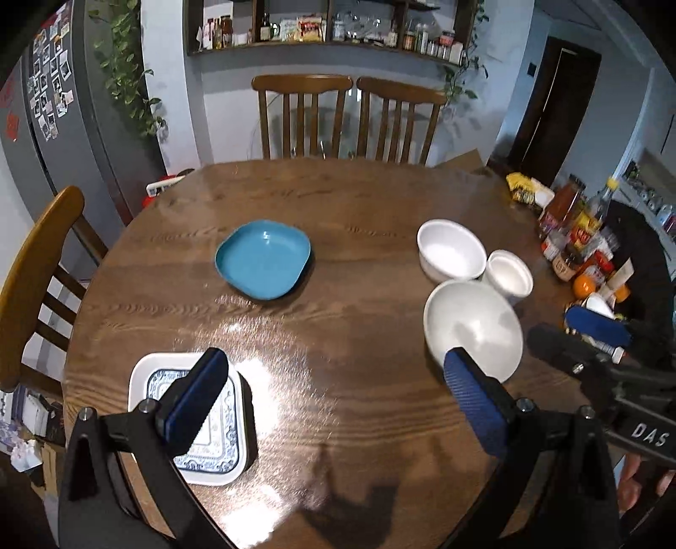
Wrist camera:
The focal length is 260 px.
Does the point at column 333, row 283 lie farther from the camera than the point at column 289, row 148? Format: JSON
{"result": false}
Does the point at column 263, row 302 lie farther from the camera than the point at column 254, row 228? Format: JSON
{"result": false}
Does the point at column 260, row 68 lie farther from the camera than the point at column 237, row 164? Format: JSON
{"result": true}
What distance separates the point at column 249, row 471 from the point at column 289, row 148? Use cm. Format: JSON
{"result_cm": 118.3}
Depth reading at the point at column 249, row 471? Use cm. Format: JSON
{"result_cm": 19.4}
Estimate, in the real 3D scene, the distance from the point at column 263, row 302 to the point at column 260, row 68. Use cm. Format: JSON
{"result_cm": 119.7}
